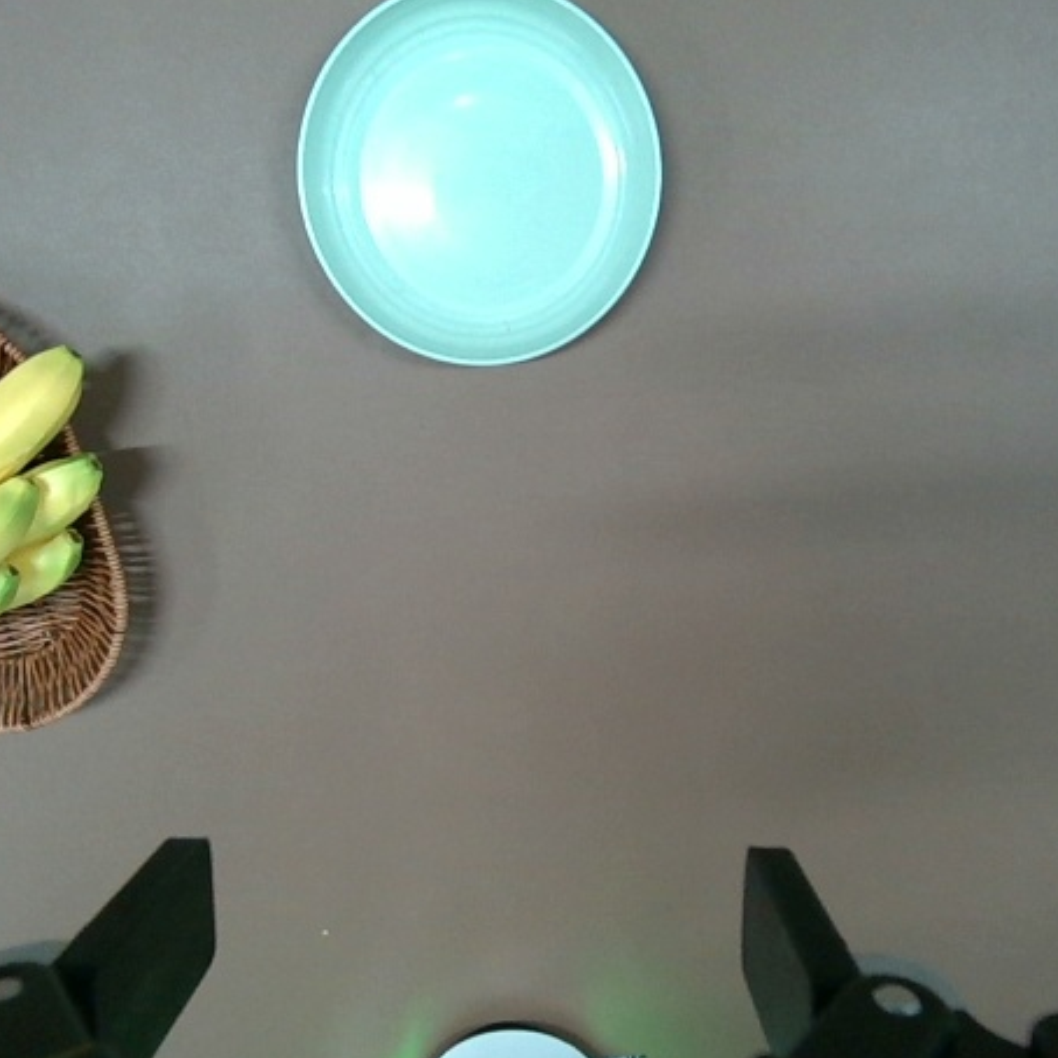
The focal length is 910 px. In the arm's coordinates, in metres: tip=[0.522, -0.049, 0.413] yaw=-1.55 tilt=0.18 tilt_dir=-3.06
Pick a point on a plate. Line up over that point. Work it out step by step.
Plate: pixel (478, 168)
Spot straight below the gripper: (511, 478)
Gap right in the picture ≈ -0.013 m
Gap up in the picture ≈ 0.179 m
Picture right, in the arm's axes = (cos(yaw), sin(yaw)) = (cos(-1.55), sin(-1.55)) = (0.021, -1.000)
Picture up, in the arm's axes = (-sin(yaw), cos(yaw)) = (1.000, 0.021)
Move = gap right × picture right + gap up × picture up = -0.013 × (0.021, -1.000) + 0.179 × (1.000, 0.021) = (0.179, 0.017) m
Target = tip + move = (0.522, -0.049) + (0.179, 0.017) = (0.701, -0.032) m
Length of the move = √(0.179² + 0.017²) = 0.180 m
Already lined up (within 0.02 m)? 0.180 ≥ 0.02, so no
